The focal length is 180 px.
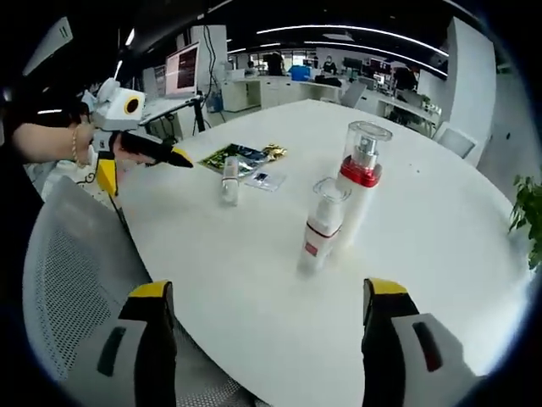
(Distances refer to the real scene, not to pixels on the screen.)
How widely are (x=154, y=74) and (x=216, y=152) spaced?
5.306 m

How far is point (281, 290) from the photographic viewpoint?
19.7 cm

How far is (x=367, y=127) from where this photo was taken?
0.132 meters

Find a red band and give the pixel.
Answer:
[362,173]

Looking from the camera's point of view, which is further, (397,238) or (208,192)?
(208,192)

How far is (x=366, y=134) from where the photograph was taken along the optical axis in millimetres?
125

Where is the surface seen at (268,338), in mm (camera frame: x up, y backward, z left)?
(-145, -154, -1)

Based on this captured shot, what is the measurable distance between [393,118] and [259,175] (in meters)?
3.687

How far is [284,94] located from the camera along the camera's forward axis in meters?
2.435

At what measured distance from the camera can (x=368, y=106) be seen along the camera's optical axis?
5.696ft

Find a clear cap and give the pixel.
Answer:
[322, 229]

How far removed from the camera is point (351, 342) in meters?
0.138

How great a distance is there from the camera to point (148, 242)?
0.253 meters

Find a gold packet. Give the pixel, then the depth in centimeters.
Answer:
(273, 151), 43.3 centimeters

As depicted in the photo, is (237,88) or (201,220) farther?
(237,88)

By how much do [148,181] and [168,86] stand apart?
621mm

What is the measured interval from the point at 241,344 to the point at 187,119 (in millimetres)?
2352

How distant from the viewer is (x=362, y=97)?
172.8cm

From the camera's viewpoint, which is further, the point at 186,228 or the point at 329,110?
the point at 329,110

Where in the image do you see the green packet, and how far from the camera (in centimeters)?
(218, 158), 43.4 centimeters

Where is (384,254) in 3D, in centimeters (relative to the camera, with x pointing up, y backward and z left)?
(-7.5, -21.7, -17.3)

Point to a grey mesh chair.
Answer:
(76, 280)
